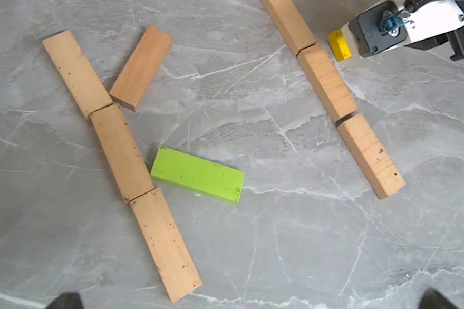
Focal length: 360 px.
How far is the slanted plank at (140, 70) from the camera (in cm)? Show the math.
Actual size ≈ 7.7 cm
Edges: (120, 105), (163, 31)
Size in the image = √((163 − 120)² + (105 − 31)²) = 86 px
Depth = focal length × actual size ÷ size in the image = 360 × 7.7 ÷ 86 = 32.2 cm
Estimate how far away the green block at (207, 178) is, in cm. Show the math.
Actual size ≈ 7.5 cm
Edges: (154, 161), (242, 189)
Size in the image = √((242 − 154)² + (189 − 161)²) = 92 px
Depth = focal length × actual size ÷ size in the image = 360 × 7.5 ÷ 92 = 29.3 cm
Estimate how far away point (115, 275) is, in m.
0.26
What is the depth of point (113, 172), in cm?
27.6
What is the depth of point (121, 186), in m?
0.27
